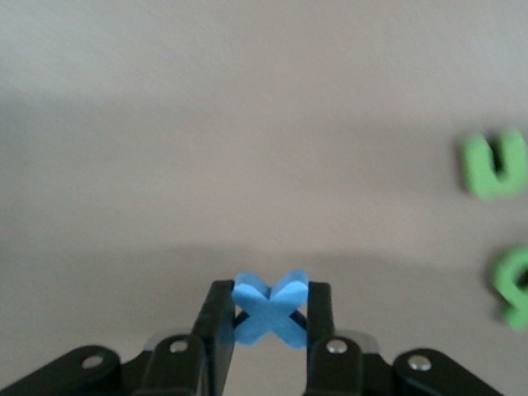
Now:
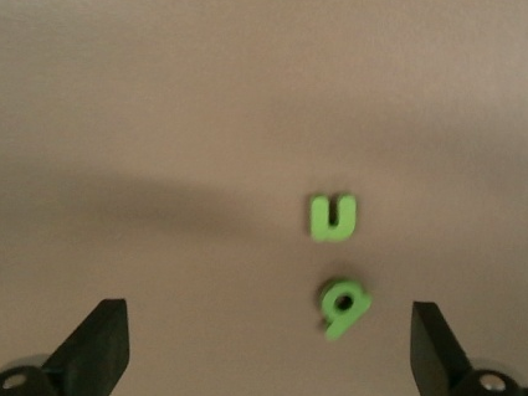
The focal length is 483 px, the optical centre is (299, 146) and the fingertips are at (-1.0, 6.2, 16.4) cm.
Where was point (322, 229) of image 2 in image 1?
[486, 181]
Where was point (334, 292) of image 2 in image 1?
[512, 265]
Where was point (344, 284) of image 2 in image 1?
[524, 253]
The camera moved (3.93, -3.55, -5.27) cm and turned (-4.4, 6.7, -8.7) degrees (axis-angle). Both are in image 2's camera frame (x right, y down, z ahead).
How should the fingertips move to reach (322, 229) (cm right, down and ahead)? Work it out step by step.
Same point in image 1: (486, 181)
Lens distortion: small
Without the rotation = (486, 181) rotated by (4.4, -6.7, 8.7) degrees = (419, 166)
Disparity in x = 419 − 322 = 97 px
Pixels from centre = 419 − 299 = 120 px
Depth = (focal length × move right − pixels from centre × move ahead) / disparity = (483 × 3.93 − 120 × (-5.27)) / 97 = (1898.19 − (-632.4)) / 97 = 2530.59 / 97 = 26.1 cm
Right of the camera = (x − centre x) × depth / focal length = (322 − 299) × 26.1 / 483 = 1.2 cm
Down from the camera = (y − centre y) × depth / focal length = (229 − 146) × 26.1 / 483 = 4.5 cm
From the fingertips = (right, down, depth) − fingertips = (1.2, 4.5, 26.1) − (-1.0, 6.2, 16.4) = (2.2, -1.7, 9.7) cm
If I closed now, would that point be between the fingertips? no
